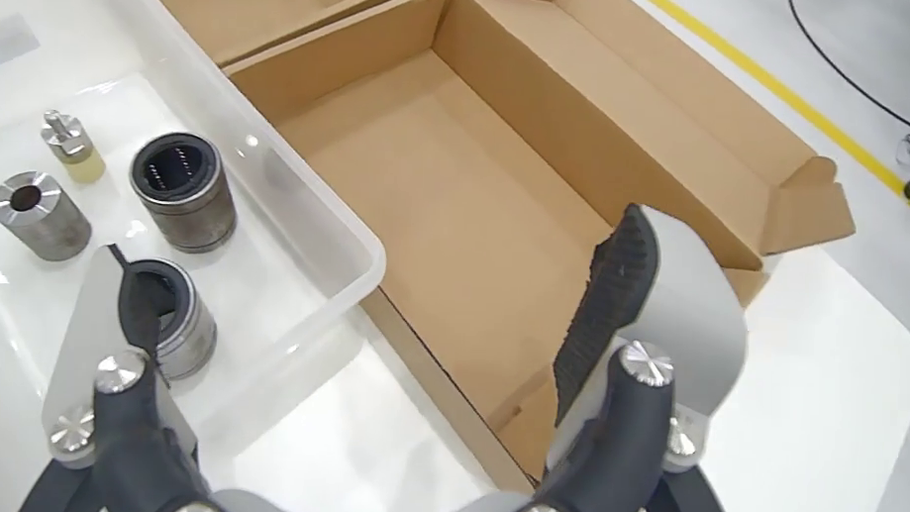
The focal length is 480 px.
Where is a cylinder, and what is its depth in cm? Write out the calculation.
Position in the image: (31, 204)
Endpoints: (7, 180), (79, 253)
Span in pixels = sqrt((79 - 7)^2 + (253 - 180)^2) = 103 px
True span ≈ 6.0 cm
Depth = focal length * true span / span in pixels = 480 * 6.0 / 103 = 28.0 cm
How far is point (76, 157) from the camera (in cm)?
31.9
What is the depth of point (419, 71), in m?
0.434
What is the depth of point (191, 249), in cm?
32.1
